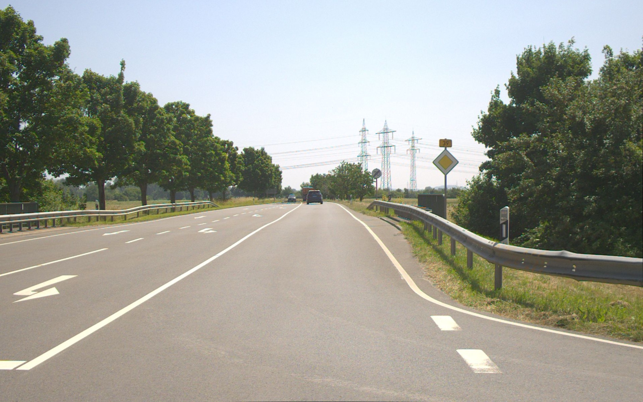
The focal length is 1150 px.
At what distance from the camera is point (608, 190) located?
36.5 metres

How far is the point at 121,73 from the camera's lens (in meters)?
68.9

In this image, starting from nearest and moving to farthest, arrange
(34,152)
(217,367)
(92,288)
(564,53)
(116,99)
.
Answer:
(217,367) < (92,288) < (34,152) < (564,53) < (116,99)

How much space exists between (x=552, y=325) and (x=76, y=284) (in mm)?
8276

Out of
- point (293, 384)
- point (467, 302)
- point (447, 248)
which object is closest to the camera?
point (293, 384)

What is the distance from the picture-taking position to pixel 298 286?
18.4 meters

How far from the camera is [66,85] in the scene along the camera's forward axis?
50.8 meters

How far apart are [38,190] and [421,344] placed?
4837cm

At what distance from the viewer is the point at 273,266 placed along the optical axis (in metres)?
22.6

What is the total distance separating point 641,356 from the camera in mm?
11034

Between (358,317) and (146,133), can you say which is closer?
(358,317)

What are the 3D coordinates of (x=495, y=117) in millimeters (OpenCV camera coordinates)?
(8577, -3848, 55870)

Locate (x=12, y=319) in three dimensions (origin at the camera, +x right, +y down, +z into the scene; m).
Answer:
(-3.64, 1.44, 13.64)

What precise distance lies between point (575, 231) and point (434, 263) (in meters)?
14.1

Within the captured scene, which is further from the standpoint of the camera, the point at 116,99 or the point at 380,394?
the point at 116,99

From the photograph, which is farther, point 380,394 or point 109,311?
point 109,311

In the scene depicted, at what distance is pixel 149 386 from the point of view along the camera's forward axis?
902 cm

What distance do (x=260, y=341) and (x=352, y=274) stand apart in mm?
8977

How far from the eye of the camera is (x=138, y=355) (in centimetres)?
1068

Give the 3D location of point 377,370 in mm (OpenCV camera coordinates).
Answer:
(508, 1491, 9964)

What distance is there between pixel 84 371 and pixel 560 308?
6.59 metres

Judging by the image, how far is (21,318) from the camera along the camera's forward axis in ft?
45.0

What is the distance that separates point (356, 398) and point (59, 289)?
32.4ft
